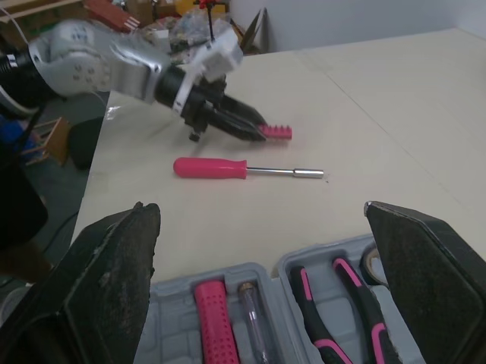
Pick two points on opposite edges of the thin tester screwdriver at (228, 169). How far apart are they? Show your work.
Physical size ≈ 17.6 cm
Opposite edges: (173, 167), (323, 173)
Apparent size = sqrt((323 - 173)^2 + (173 - 167)^2) = 150 px
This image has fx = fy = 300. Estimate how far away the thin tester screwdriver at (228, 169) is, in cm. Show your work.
Distance from the camera = focal length * physical size / apparent size = 300 * 17.6 / 150 = 35.2 cm
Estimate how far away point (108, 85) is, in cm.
33.1
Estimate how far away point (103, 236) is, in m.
0.067
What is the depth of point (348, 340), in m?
0.204
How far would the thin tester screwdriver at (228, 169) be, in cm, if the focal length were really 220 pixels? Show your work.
Distance from the camera = focal length * physical size / apparent size = 220 * 17.6 / 150 = 25.8 cm
